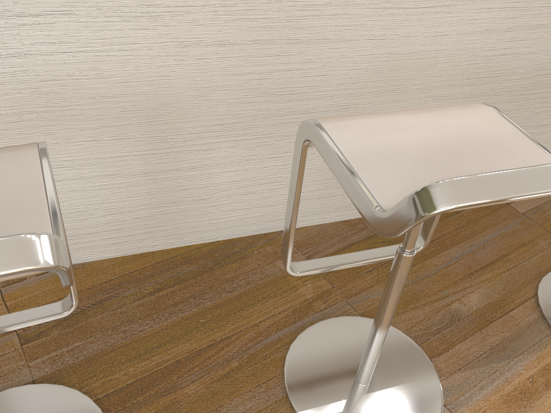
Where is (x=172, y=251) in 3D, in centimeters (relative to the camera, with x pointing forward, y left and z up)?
(175, 33, -14)

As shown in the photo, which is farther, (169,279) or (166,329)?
(169,279)

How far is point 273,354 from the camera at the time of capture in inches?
58.1

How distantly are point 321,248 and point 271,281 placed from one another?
234 mm

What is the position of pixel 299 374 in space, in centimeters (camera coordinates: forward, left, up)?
(142, -6, -44)

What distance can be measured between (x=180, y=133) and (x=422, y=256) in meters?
0.91

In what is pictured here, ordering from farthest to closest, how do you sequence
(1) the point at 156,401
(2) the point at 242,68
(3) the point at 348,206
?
(3) the point at 348,206 → (2) the point at 242,68 → (1) the point at 156,401

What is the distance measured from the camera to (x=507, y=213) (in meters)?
2.06

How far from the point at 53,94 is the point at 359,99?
85 cm

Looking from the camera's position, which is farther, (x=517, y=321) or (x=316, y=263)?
(x=517, y=321)

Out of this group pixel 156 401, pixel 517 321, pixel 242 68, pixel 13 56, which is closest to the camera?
pixel 13 56

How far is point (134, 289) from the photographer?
161 centimetres

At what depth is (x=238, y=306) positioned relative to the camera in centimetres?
159

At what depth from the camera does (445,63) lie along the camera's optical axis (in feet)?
5.38

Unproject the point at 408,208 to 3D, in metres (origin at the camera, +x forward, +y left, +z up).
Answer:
(0.72, -0.18, 0.00)

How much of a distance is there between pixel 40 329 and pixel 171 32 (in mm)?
869

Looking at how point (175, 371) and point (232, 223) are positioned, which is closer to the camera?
point (175, 371)

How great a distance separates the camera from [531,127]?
77.0 inches

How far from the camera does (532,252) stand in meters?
1.90

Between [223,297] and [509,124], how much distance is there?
0.93 meters

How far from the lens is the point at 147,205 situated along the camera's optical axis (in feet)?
5.30

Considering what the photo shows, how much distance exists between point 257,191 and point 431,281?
0.63 meters

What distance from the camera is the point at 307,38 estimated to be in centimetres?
144
